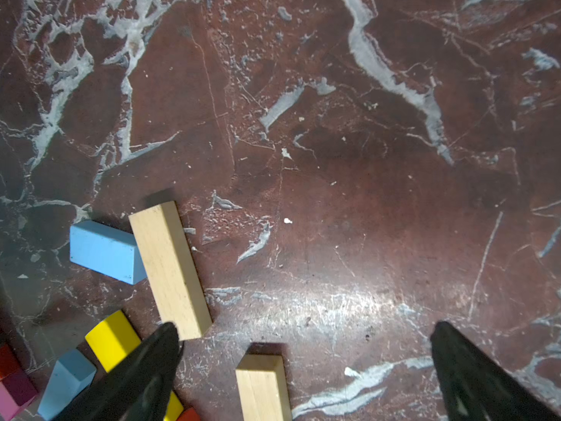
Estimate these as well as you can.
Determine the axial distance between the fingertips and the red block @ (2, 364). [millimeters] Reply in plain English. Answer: Depth-wise, along the approach, the red block @ (2, 364) lies in front of the fingers by 84mm.
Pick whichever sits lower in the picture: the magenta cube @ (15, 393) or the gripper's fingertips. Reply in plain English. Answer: The magenta cube @ (15, 393) is lower in the picture.
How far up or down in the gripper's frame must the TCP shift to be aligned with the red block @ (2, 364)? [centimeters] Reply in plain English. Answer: The up/down move of the end effector in its own frame that lines it up with the red block @ (2, 364) is 16.3cm down.
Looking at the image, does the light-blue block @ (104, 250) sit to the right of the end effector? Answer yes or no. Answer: No.
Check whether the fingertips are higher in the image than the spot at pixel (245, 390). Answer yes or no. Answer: Yes.
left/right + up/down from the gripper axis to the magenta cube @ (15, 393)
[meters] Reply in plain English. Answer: In the end effector's frame, pointing the fingers straight at the magenta cube @ (15, 393) calls for a shift of 0.272m left and 0.182m down.
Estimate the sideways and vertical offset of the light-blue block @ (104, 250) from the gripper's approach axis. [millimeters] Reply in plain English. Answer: The alignment correction needed for the light-blue block @ (104, 250) in the end effector's frame is 147mm left and 35mm down.
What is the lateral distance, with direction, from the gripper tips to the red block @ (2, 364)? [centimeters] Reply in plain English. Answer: Seen from the wrist camera, the red block @ (2, 364) is offset from the fingertips by 28.9cm left.
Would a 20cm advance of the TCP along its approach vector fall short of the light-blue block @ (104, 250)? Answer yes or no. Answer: No.
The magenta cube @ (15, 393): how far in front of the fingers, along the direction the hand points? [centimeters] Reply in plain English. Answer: The axial distance from the jaws to the magenta cube @ (15, 393) is 7.1cm.
